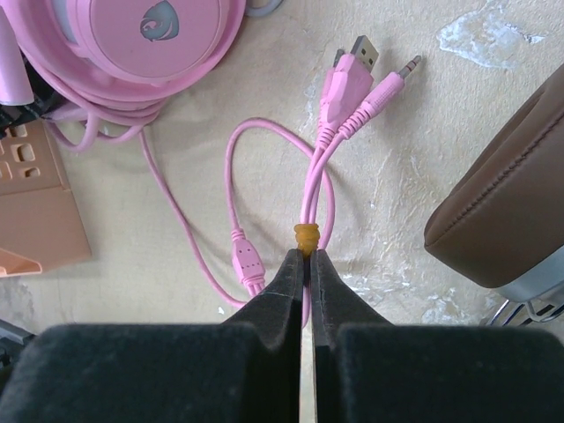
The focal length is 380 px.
Query: Of pixel <539, 20> and pixel <439, 243>, is the latter farther from the camera?
Result: No.
Query: What's the range from the camera to pixel <522, 109>? Reply in plain English.
Result: Pixel <522, 109> appears at a camera distance of 0.124 m.
Query: I need to know which is nearer the camera, pixel <298, 163> or pixel <178, 265>. Reply in plain English.
Result: Checking pixel <298, 163> against pixel <178, 265>, the one with less depth is pixel <298, 163>.
Query: How far away does pixel <490, 85> sit from the point where this was shot? Reply in plain English.
Result: The depth of pixel <490, 85> is 0.146 m.
Query: please estimate depth for pixel <160, 135>
Reply in plain English.
Result: In this image, the depth of pixel <160, 135> is roughly 0.271 m.
Query: Now find how far pixel <298, 163> is from pixel <439, 243>. Reply in plain English.
Result: distance from pixel <439, 243> to pixel <298, 163> is roughly 0.111 m
